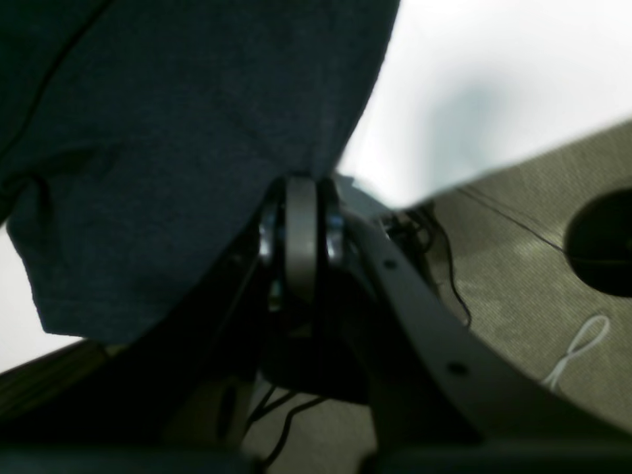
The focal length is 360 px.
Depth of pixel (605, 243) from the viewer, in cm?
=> I'd say 69.9 centimetres.
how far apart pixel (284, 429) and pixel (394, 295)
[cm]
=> Close to 128.6 centimetres.
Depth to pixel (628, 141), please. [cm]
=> I'd say 65.6 centimetres.
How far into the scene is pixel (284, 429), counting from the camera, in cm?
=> 118.9 centimetres.
